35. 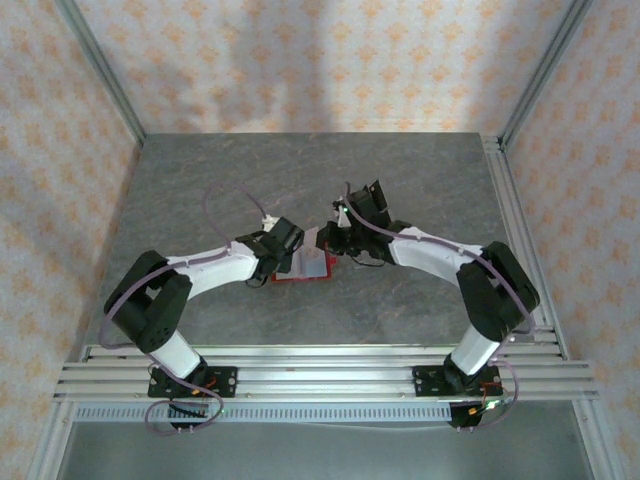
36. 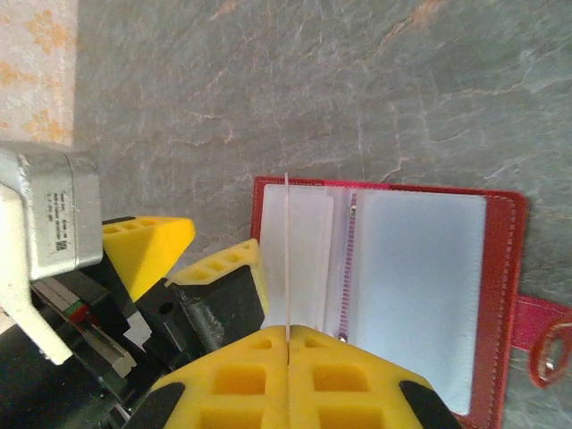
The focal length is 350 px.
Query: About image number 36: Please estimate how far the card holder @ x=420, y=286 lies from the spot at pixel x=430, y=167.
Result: 5.7 centimeters
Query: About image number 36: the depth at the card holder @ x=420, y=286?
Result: 16.7 centimeters
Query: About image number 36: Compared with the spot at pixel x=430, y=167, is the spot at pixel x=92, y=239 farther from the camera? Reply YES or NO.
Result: NO
